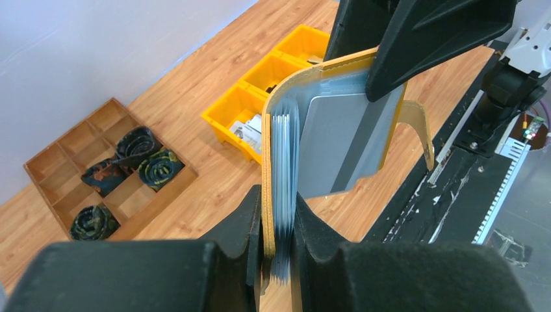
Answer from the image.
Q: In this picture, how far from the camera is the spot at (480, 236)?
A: 470mm.
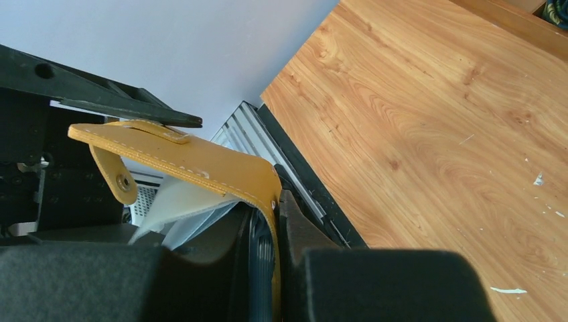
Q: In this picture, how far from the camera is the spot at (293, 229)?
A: 91mm.
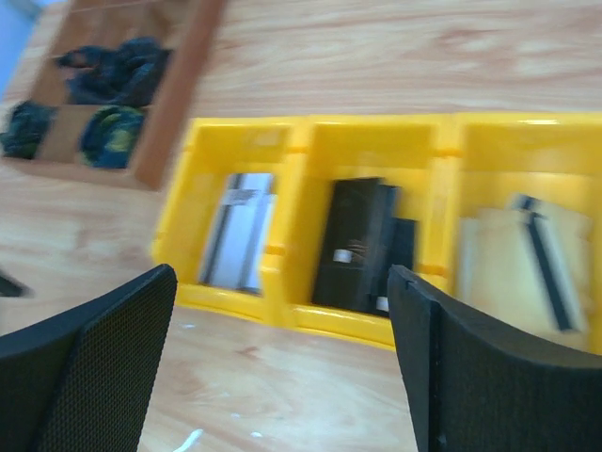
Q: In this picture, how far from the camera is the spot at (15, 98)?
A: 676mm.
